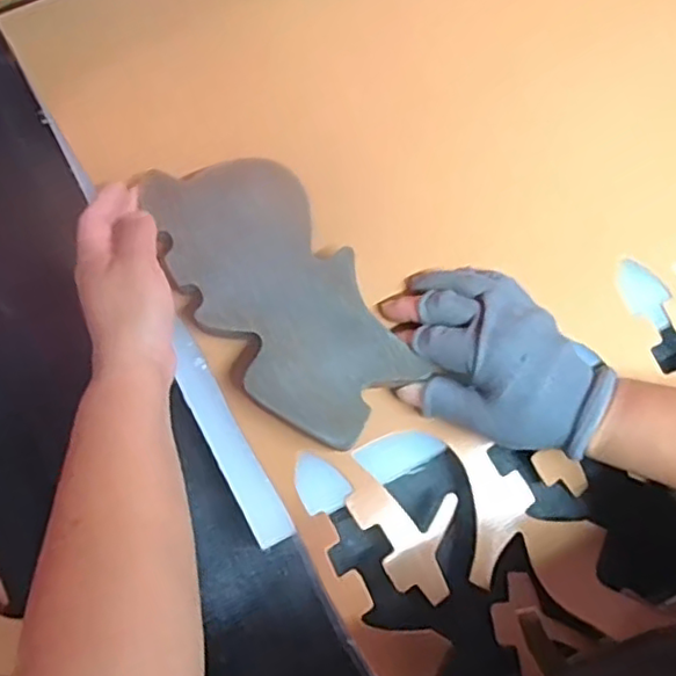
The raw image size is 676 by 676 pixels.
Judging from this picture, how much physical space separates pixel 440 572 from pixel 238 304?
0.663 feet

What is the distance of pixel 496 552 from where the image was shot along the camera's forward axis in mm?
436

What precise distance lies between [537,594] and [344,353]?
18.1 centimetres

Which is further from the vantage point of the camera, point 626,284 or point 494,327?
point 626,284

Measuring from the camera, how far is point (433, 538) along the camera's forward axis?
0.432 meters

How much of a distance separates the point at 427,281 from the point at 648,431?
15.9 centimetres

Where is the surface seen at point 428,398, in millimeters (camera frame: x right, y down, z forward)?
(53, 36, 430)

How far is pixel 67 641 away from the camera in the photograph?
11.19 inches

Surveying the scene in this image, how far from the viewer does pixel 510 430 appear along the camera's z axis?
1.341ft

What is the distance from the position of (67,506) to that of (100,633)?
6.6 cm

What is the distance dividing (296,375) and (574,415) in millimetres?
158

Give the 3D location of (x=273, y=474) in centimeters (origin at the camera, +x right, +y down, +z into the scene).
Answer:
(-4.0, 8.3, 43.6)

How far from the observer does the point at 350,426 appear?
0.420 meters

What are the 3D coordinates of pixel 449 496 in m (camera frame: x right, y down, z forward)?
(0.067, 0.096, 0.436)

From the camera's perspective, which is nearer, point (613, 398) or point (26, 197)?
point (613, 398)

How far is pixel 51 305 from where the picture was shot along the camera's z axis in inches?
19.56

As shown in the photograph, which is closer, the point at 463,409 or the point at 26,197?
the point at 463,409

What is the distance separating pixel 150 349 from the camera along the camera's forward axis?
39.4cm

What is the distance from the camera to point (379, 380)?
16.88 inches

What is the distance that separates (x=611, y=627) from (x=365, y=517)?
0.146 meters

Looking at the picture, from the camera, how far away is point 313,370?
1.406ft

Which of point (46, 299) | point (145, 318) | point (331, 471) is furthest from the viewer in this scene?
point (46, 299)

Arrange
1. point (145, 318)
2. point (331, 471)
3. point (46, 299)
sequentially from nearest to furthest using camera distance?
point (145, 318), point (331, 471), point (46, 299)
